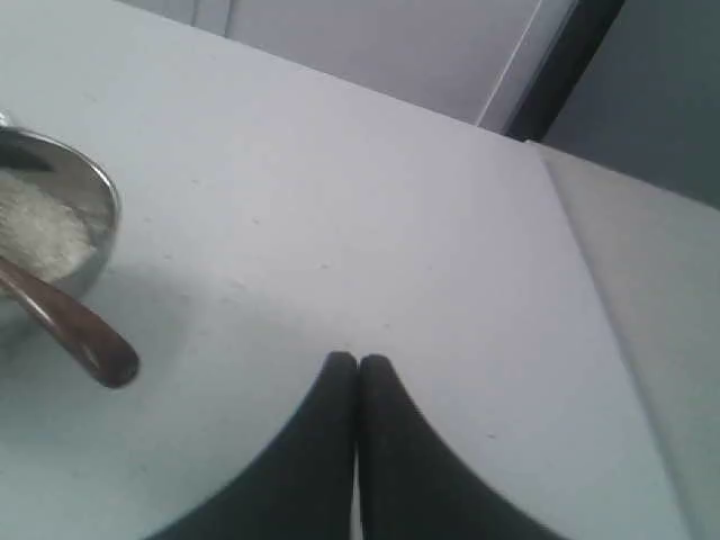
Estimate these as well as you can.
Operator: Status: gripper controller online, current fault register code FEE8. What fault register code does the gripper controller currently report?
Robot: Code FEE8
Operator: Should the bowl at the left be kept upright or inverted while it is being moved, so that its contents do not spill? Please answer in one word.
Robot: Upright
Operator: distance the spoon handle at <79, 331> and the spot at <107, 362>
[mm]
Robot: 17
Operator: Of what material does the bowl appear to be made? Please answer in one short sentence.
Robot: The bowl appears to be made of metal.
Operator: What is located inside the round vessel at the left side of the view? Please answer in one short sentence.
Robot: A white, grainy substance resembling rice is in the vessel.
